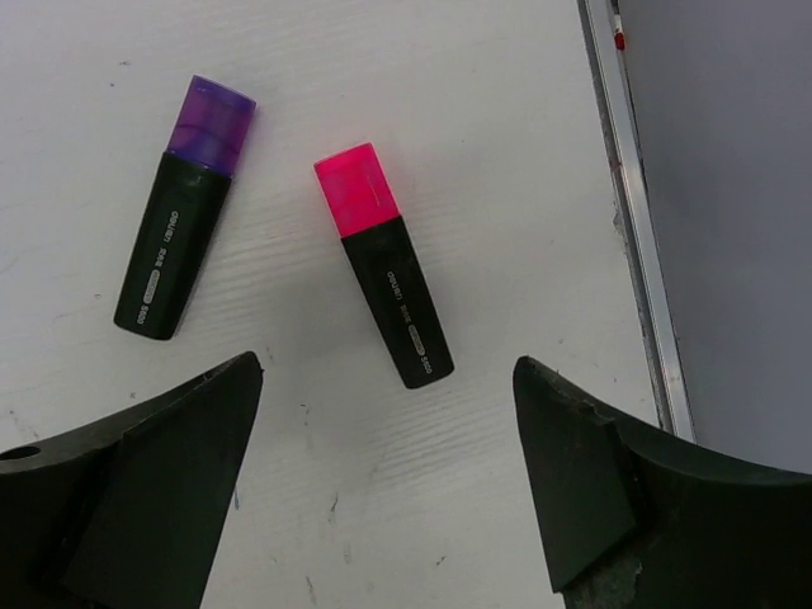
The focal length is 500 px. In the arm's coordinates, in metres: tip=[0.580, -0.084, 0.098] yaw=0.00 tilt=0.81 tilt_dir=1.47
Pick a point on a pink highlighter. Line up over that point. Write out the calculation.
Pink highlighter: pixel (362, 203)
Spot straight below the gripper: (373, 334)
Error right in the picture ≈ -0.006 m
Error up in the picture ≈ 0.056 m
Picture right, in the arm's axes = (cos(yaw), sin(yaw)) = (cos(0.00), sin(0.00)) = (1.000, 0.000)
Picture up, in the arm's axes = (-sin(yaw), cos(yaw)) = (0.000, 1.000)
Move = error right × picture right + error up × picture up = -0.006 × (1.000, 0.000) + 0.056 × (0.000, 1.000) = (-0.006, 0.056) m
New position = tip + move = (0.580, -0.084) + (-0.006, 0.056) = (0.574, -0.028) m
Distance to move = √((-0.006)² + 0.056²) = 0.056 m
Lined up before the move (within 0.02 m)? 0.056 ≥ 0.02, so no
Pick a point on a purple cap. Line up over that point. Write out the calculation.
Purple cap: pixel (216, 114)
Spot straight below the gripper: (373, 334)
Error right in the picture ≈ -0.063 m
Error up in the picture ≈ 0.089 m
Picture right, in the arm's axes = (cos(yaw), sin(yaw)) = (cos(0.00), sin(0.00)) = (1.000, 0.000)
Picture up, in the arm's axes = (-sin(yaw), cos(yaw)) = (0.000, 1.000)
Move = error right × picture right + error up × picture up = -0.063 × (1.000, 0.000) + 0.089 × (0.000, 1.000) = (-0.063, 0.089) m
New position = tip + move = (0.580, -0.084) + (-0.063, 0.089) = (0.517, 0.005) m
Distance to move = √((-0.063)² + 0.089²) = 0.109 m
Lined up before the move (within 0.02 m)? 0.109 ≥ 0.02, so no
